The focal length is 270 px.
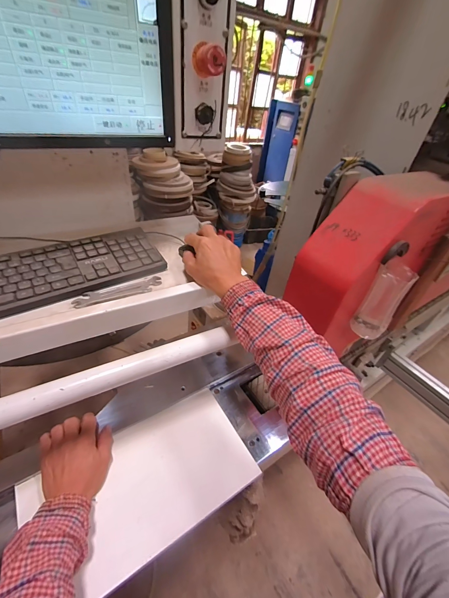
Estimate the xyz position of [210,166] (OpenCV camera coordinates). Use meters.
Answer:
(-0.127, -1.186, 2.406)

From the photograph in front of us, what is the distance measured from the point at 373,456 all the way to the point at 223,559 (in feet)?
3.769

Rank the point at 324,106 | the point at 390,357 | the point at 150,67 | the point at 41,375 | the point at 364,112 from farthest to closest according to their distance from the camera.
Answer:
the point at 41,375
the point at 390,357
the point at 324,106
the point at 364,112
the point at 150,67

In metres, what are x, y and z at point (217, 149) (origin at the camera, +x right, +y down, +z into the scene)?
(-0.068, -1.389, 2.490)

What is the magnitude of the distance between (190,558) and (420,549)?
1.165m

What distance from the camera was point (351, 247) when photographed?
0.448 meters

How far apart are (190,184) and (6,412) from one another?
1847 millimetres

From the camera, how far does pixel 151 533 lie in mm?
402

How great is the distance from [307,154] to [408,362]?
72.8 centimetres

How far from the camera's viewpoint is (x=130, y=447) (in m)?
0.494

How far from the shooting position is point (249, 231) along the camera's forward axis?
2633mm

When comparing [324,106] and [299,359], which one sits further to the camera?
[324,106]

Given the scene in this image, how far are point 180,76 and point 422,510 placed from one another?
0.599 metres

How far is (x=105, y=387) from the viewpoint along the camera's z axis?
0.388 m

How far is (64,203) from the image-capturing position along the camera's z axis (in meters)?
0.529

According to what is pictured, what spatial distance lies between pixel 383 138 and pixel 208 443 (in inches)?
29.77

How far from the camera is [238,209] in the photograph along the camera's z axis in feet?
7.829

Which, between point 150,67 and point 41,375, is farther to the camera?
point 41,375

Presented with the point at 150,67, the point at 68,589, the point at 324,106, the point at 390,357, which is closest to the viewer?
the point at 68,589

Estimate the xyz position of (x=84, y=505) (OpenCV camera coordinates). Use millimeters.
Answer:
(-202, 297, 386)

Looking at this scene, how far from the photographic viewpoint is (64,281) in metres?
0.434

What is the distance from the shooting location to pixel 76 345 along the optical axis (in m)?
0.642

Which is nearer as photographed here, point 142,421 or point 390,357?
point 142,421
